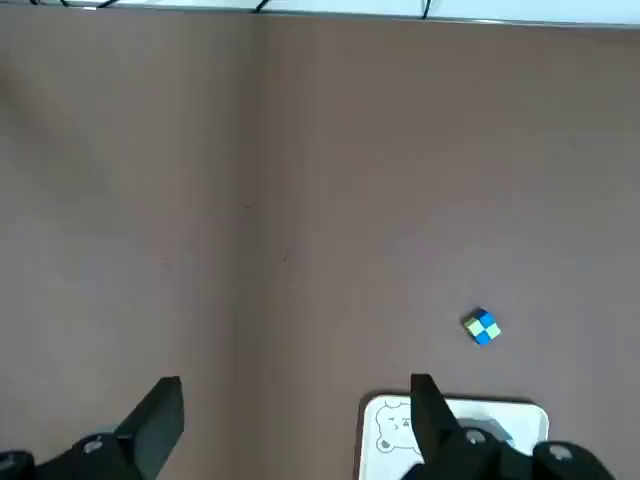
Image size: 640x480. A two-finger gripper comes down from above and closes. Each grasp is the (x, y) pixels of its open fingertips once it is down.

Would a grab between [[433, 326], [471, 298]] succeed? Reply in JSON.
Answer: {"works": false, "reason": "misses"}

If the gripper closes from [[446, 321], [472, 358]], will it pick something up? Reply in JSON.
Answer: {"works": false, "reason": "misses"}

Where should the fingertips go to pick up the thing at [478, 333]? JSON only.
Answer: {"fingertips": [[464, 337], [496, 316]]}

